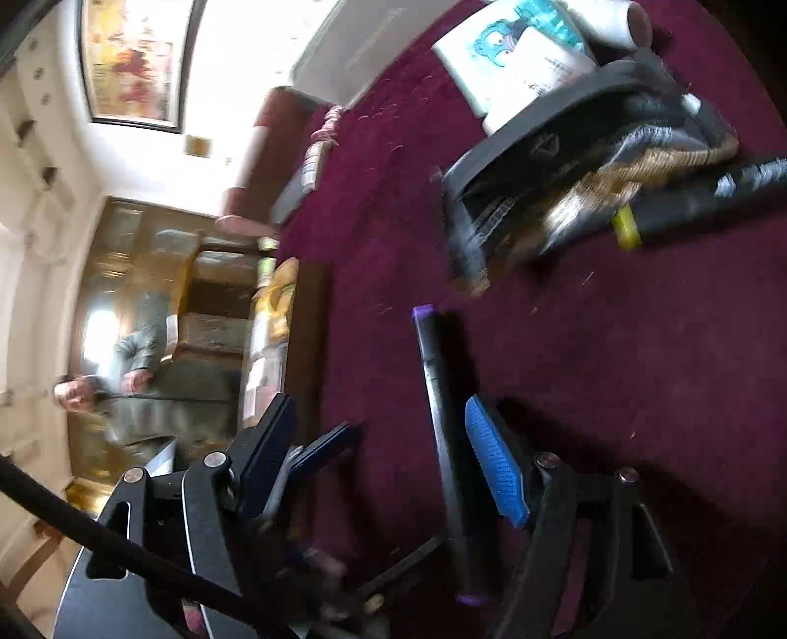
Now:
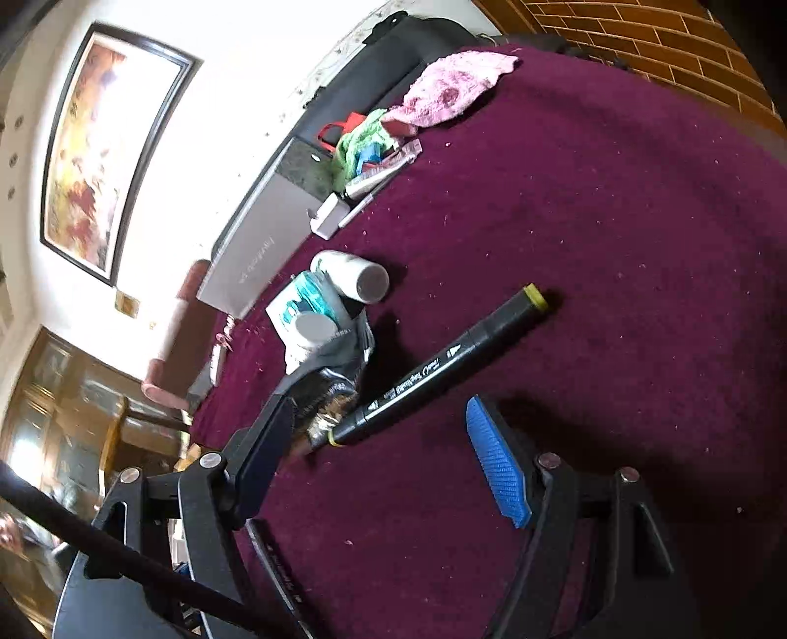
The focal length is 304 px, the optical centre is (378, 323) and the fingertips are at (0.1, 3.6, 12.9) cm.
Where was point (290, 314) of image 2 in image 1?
[491, 45]
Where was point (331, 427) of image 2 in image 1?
[619, 208]
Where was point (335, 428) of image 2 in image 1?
[633, 210]
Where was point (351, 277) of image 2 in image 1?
[615, 6]
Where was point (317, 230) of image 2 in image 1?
out of view
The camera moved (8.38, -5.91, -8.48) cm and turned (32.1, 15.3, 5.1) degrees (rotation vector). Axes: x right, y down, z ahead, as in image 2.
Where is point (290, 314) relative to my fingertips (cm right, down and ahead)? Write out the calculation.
In image 1: (491, 45)
Lens distortion: too large to triangulate
Estimated depth ≈ 24.8 cm
Right of the camera ≈ -7.4 cm
Down from the camera ≈ -0.7 cm
From the fingertips = (right, down, depth) − fingertips = (-7.4, -0.7, 24.8) − (0.1, 3.6, 12.9) = (-7.5, -4.3, 11.9) cm
Is that point where the fingertips would close? no
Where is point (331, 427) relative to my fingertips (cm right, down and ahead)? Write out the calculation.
In image 1: (619, 208)
Lens distortion: too large to triangulate
Estimated depth ≈ 18.2 cm
Right of the camera ≈ -3.0 cm
Down from the camera ≈ 6.6 cm
From the fingertips = (right, down, depth) − fingertips = (-3.0, 6.6, 18.2) − (0.1, 3.6, 12.9) = (-3.1, 3.0, 5.3) cm
Is that point where the fingertips would close? no
